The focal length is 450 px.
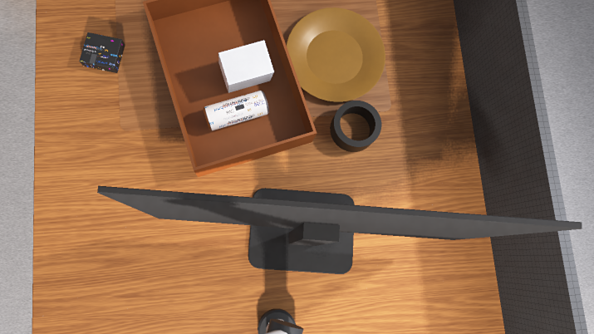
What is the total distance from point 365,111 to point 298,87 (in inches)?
6.28

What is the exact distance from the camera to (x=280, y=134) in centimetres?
100.1

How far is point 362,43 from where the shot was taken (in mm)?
1058

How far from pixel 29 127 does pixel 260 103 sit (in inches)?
48.49

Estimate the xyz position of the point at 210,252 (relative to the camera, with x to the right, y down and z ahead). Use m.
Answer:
(-0.181, 0.178, 0.940)

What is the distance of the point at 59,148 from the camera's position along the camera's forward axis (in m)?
0.950

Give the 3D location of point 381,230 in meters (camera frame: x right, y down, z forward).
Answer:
(0.141, 0.107, 0.766)

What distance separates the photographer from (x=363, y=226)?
0.708 meters

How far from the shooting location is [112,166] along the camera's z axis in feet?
3.129

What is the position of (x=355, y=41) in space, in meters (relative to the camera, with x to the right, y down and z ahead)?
(0.133, -0.287, 1.060)

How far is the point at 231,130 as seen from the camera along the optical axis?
0.992m

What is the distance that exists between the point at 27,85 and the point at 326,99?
4.477 ft

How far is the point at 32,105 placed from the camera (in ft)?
5.720

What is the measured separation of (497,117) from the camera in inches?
37.52

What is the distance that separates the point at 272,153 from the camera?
98.0 cm
